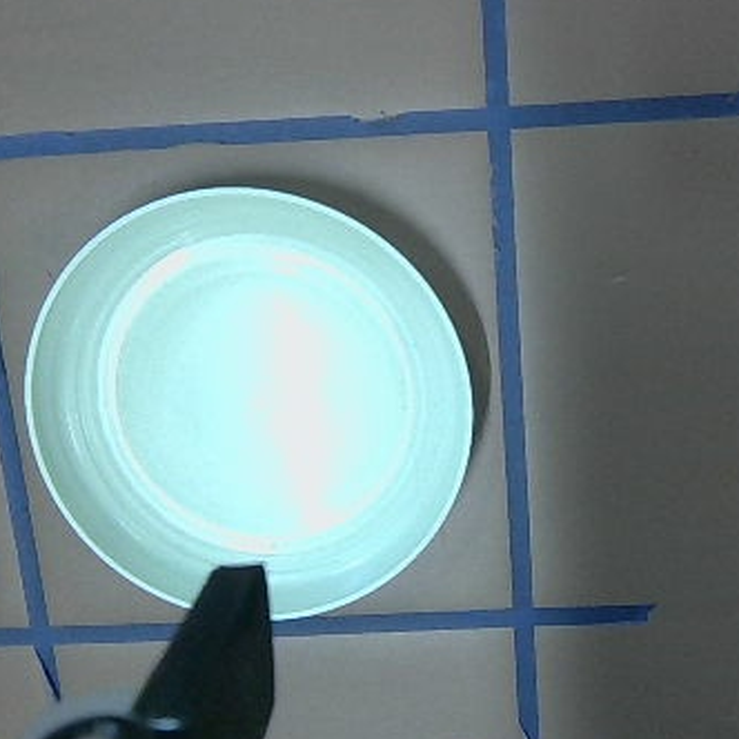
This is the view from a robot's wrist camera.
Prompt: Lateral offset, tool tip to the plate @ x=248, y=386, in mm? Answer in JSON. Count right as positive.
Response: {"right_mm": -135}

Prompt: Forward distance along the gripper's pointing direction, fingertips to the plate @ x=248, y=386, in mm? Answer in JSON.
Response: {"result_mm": 307}

